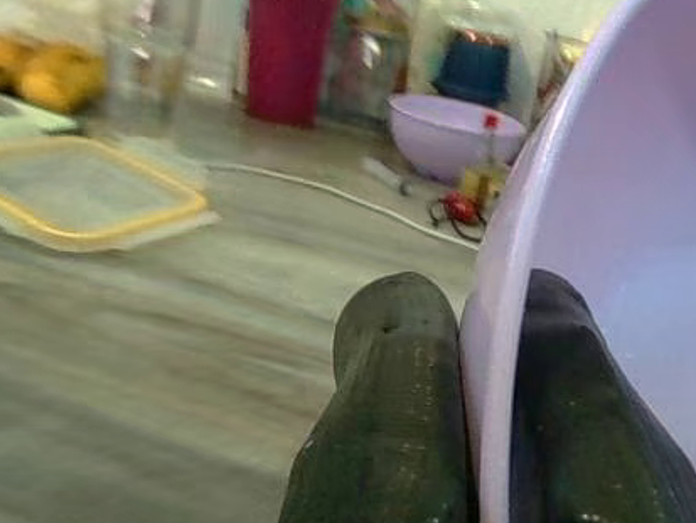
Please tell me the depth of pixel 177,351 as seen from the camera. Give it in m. 0.33 m
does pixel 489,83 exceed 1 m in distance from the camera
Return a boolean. false
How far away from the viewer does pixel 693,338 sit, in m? 0.11 m
